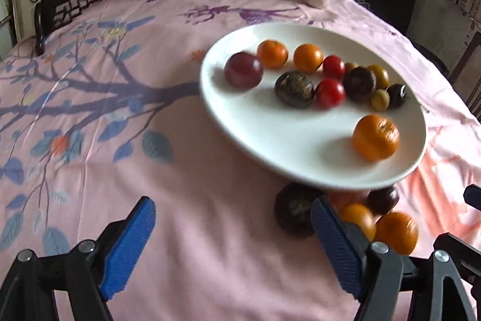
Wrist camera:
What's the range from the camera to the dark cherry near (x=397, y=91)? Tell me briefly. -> The range from the camera to the dark cherry near (x=397, y=91) is 23.1 centimeters.
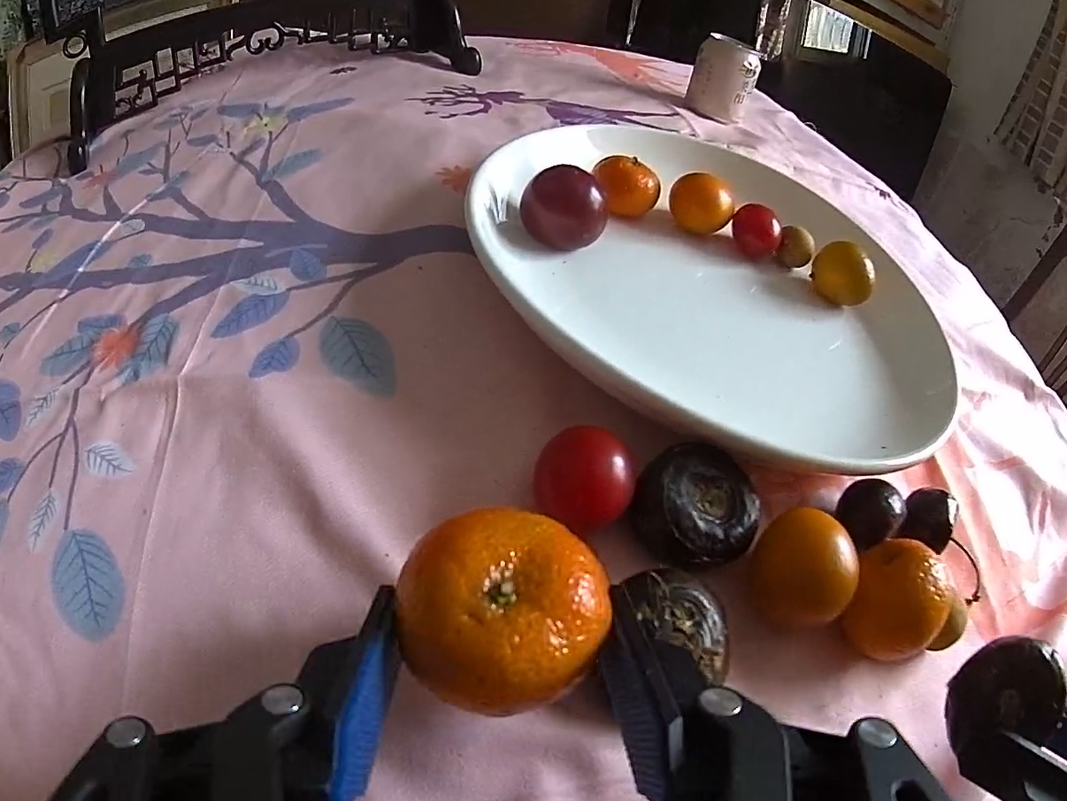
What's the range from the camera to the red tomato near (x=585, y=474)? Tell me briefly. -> The range from the camera to the red tomato near (x=585, y=474) is 15.1 centimeters.
